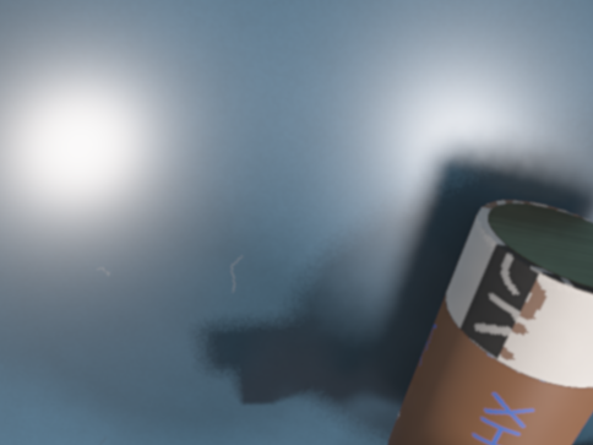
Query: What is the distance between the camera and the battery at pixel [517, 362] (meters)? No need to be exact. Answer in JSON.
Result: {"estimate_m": 0.08}
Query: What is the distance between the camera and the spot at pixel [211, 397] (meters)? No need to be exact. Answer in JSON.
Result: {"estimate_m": 0.13}
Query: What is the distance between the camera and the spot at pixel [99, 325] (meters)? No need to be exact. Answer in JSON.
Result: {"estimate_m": 0.12}
